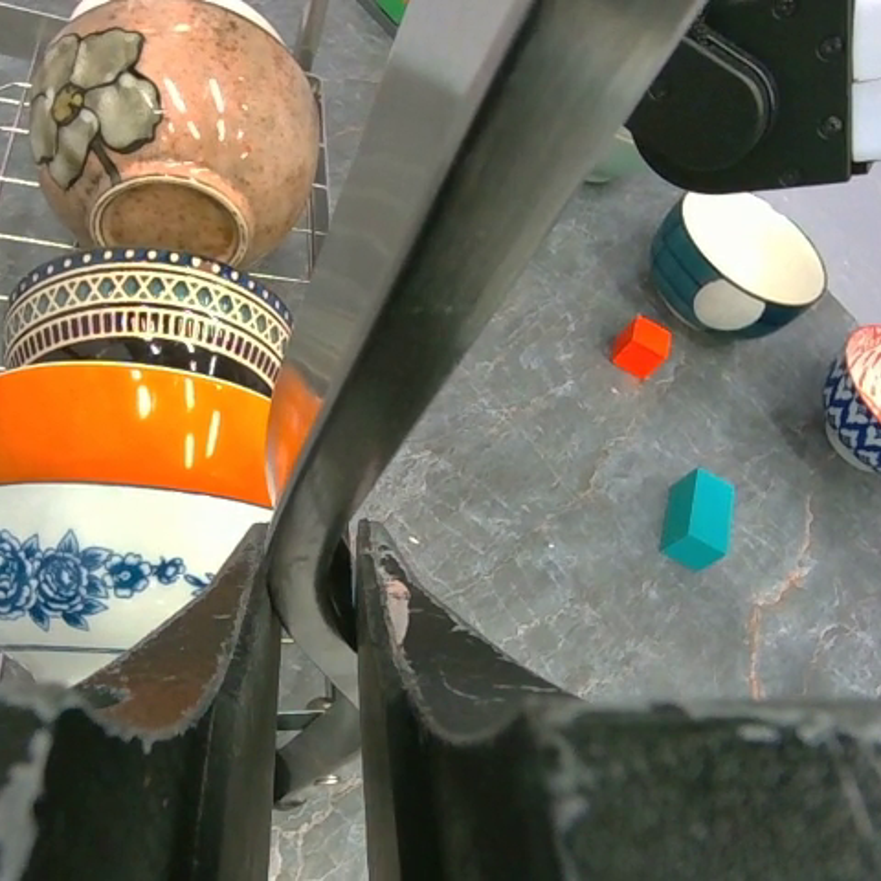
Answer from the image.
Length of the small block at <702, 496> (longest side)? 0.056 metres
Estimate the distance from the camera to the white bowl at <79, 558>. 0.216 metres
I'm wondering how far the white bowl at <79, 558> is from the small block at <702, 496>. 0.357 metres
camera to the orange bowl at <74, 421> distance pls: 0.232 metres
